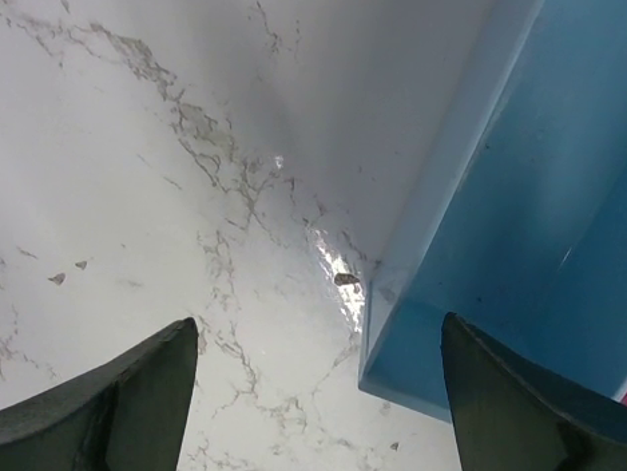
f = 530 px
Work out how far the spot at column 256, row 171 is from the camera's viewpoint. 8.3 inches
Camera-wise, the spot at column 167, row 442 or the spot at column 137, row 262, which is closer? the spot at column 167, row 442
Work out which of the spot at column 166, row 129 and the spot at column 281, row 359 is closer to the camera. the spot at column 166, row 129
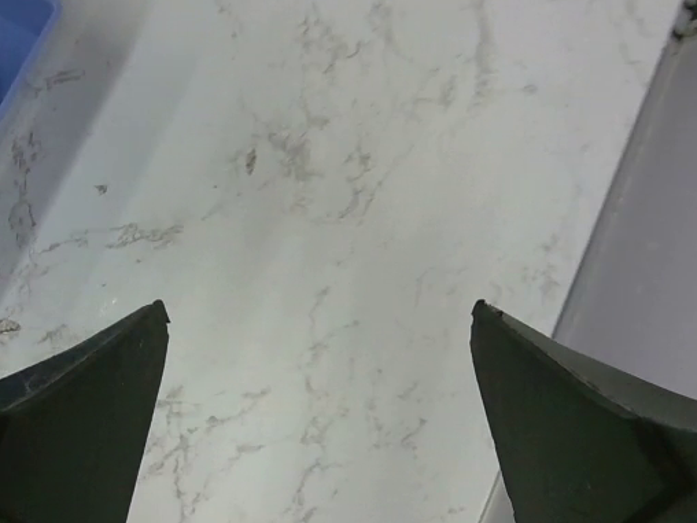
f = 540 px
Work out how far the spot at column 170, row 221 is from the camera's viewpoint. 11.2 inches
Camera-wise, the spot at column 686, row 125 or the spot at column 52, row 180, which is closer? the spot at column 52, row 180
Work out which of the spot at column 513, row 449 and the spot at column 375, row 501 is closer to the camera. the spot at column 513, row 449
